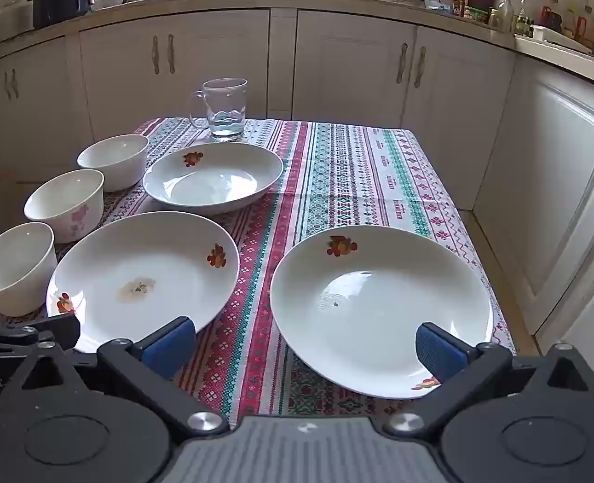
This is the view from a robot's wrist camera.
Next: depth of pixel (167,76) minus depth of pixel (478,298). (in mm) Format: JSON
Answer:
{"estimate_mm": 795}
Where along the depth axis is pixel (504,381), counting from the camera in mm? Format: JSON
Answer:
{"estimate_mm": 71}
Which is the more faraway one, pixel (218,403) or pixel (100,308)? Format: JSON
Answer:
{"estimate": "pixel (100,308)"}
Depth to pixel (288,136), please. (in mm) Format: JSON
Answer:
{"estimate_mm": 597}
